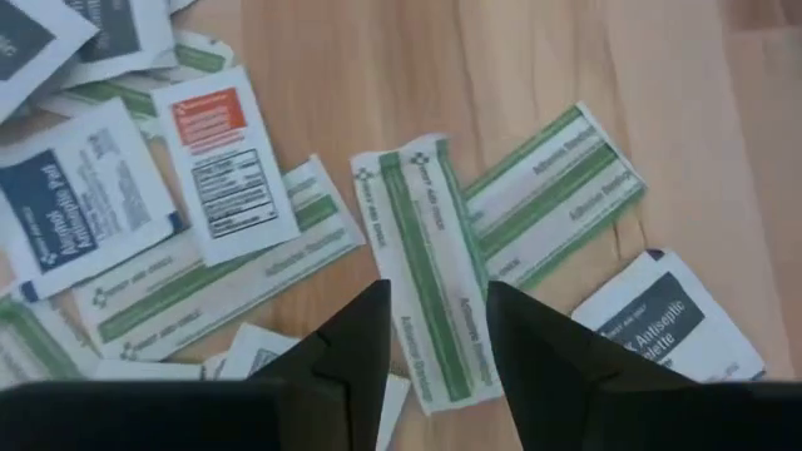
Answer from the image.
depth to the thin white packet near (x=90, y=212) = 5 in.
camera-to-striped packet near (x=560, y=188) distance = 6 in.
